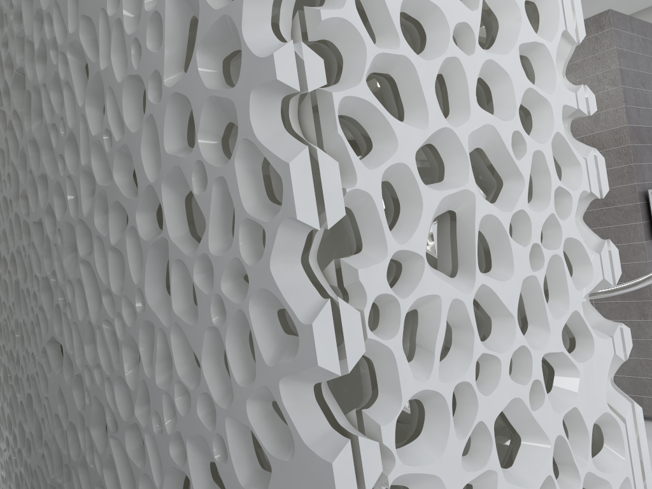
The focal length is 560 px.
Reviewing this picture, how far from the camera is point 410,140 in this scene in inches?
49.4

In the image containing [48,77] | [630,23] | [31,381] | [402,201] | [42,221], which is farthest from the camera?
[630,23]

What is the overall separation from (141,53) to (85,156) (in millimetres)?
655

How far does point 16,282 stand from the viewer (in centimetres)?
318

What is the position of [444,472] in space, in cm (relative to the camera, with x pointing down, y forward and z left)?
(49, 122, -25)

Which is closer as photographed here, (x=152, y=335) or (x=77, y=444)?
(x=152, y=335)

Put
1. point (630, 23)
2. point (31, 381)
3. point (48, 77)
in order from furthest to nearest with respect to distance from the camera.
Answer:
point (630, 23), point (31, 381), point (48, 77)

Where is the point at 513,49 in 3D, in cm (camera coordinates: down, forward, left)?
(-54, 156, -52)

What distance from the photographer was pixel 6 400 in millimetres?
3854

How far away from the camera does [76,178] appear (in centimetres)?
208

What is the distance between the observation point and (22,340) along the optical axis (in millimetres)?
3244

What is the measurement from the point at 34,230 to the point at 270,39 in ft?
6.82

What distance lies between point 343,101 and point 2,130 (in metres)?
2.60

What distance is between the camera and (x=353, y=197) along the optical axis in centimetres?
116

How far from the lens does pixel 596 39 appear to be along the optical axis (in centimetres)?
392

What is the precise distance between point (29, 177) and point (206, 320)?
69.8 inches

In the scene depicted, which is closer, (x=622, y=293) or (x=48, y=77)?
(x=48, y=77)

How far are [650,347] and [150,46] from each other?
378 centimetres

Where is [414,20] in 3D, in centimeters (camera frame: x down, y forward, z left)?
(-59, 149, -23)

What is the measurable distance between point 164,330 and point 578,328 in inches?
47.4

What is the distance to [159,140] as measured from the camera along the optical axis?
58.1 inches

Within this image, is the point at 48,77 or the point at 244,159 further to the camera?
the point at 48,77

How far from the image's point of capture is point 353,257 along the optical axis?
117 centimetres
